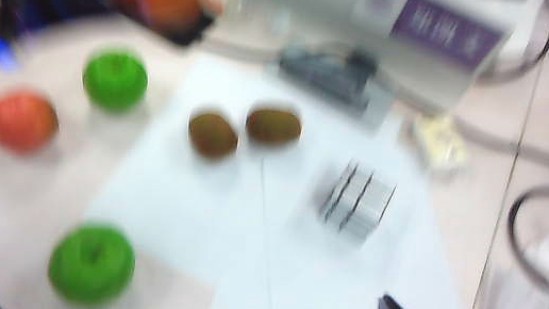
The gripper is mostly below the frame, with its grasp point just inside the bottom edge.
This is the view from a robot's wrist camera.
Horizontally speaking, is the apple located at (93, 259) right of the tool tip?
no
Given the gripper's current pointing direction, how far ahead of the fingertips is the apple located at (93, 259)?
247 mm
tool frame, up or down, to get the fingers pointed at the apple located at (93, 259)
down
